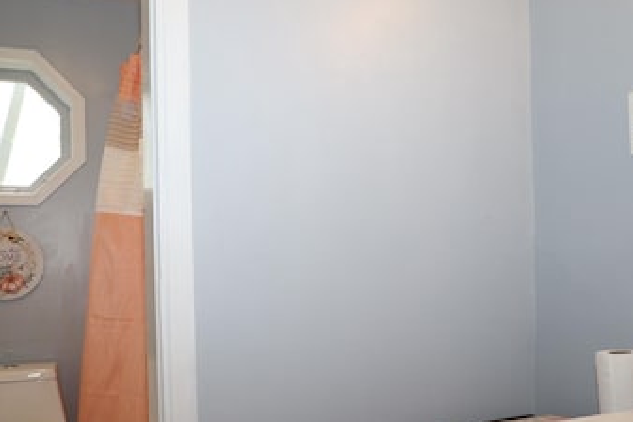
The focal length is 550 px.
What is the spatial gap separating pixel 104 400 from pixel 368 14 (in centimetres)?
178

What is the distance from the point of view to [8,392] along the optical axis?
7.31 feet

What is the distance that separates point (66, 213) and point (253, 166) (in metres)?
1.77

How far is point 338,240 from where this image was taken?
1.28 metres

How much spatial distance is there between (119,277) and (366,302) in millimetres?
1281

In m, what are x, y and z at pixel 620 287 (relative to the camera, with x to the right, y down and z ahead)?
(0.68, 0.18, 1.23)

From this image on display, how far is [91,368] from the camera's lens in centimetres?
218

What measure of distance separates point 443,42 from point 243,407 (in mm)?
1015

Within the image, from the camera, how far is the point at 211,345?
44.7 inches

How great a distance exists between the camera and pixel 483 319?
4.62ft

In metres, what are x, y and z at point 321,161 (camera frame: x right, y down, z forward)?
(0.01, -0.11, 1.28)

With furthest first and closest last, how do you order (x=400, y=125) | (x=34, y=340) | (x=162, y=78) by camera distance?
(x=34, y=340) → (x=400, y=125) → (x=162, y=78)

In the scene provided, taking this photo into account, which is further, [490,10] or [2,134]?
[2,134]

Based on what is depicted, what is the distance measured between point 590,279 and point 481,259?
0.84 ft

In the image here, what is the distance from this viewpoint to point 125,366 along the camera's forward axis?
218 cm

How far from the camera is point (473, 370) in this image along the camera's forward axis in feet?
4.55

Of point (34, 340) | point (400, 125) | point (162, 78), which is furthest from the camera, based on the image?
point (34, 340)

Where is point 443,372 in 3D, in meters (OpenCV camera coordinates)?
(0.32, 0.41, 1.35)

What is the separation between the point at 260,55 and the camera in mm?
1252

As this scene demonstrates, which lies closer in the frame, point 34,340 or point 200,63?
point 200,63

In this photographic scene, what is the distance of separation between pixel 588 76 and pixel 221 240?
0.94 metres

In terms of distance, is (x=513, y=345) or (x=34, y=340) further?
(x=34, y=340)

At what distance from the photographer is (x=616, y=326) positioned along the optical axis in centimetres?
123
